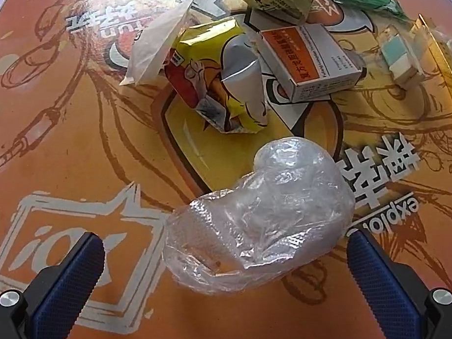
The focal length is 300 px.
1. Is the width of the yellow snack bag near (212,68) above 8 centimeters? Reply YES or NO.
NO.
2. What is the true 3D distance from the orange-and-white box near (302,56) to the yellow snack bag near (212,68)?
~5.9 centimeters.
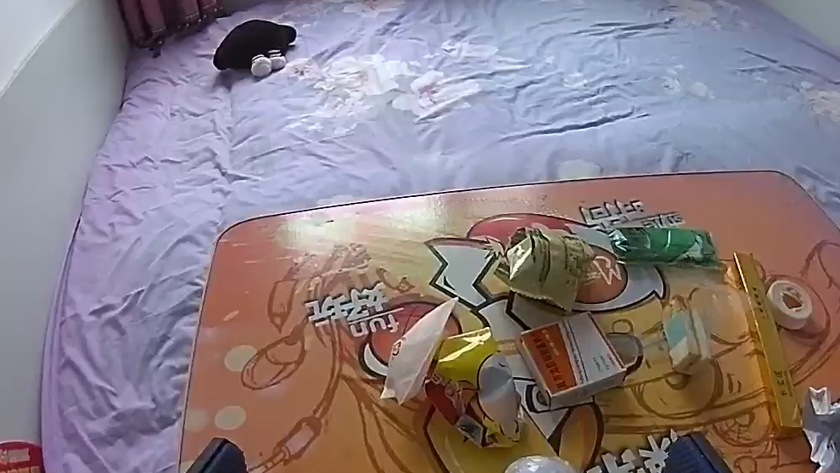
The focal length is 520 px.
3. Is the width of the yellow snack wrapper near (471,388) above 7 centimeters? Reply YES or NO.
NO.
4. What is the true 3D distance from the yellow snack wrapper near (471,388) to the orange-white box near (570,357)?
~6.5 centimeters.
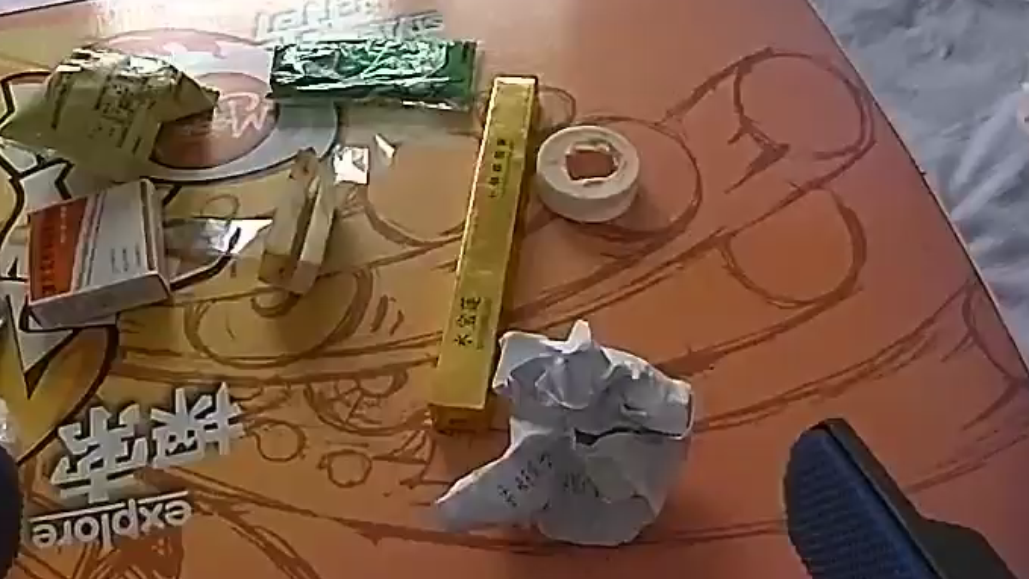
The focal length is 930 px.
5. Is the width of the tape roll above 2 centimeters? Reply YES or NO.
YES.
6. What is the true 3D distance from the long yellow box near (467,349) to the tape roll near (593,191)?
~8.3 centimeters.
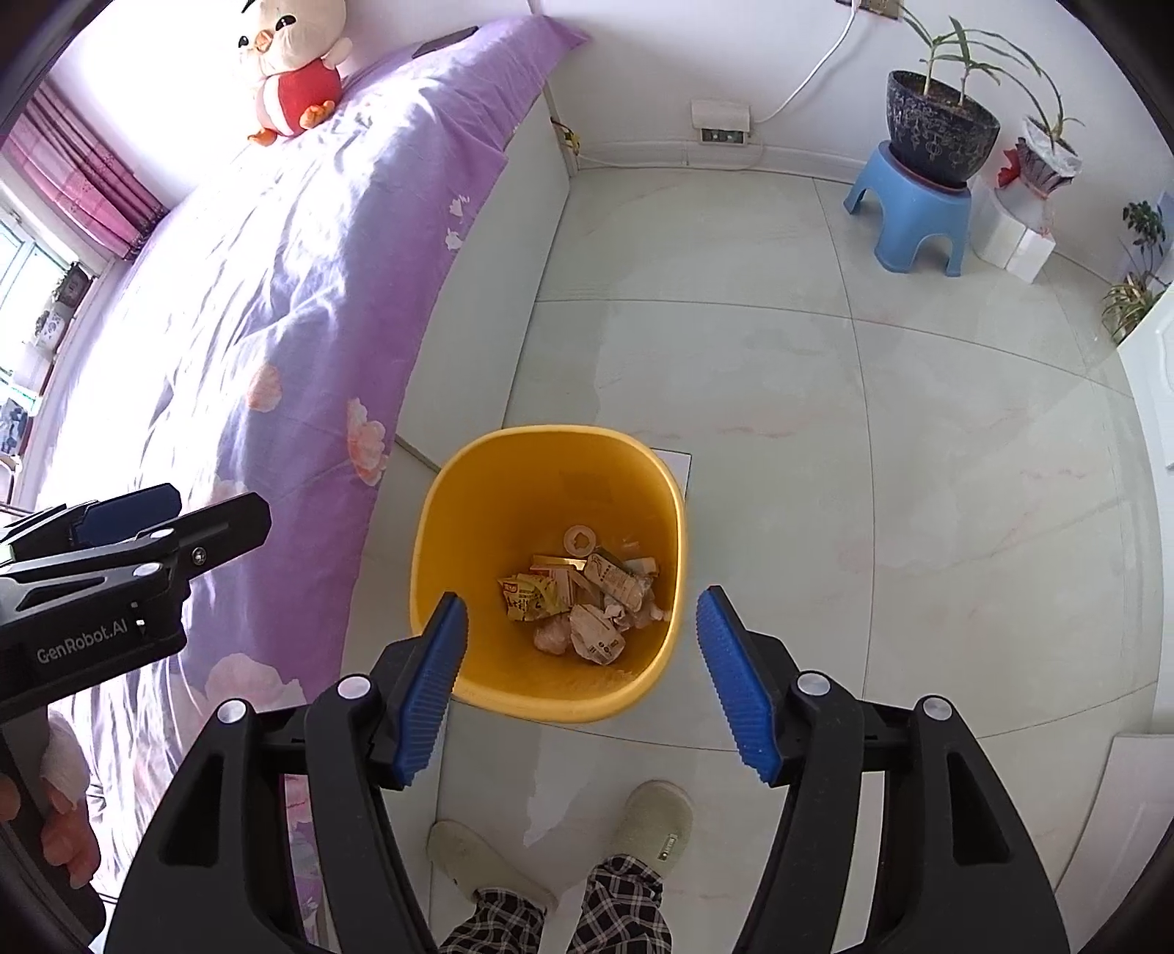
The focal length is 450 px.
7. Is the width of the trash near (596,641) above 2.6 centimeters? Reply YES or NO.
YES.
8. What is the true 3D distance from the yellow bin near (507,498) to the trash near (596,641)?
~18.1 centimeters.
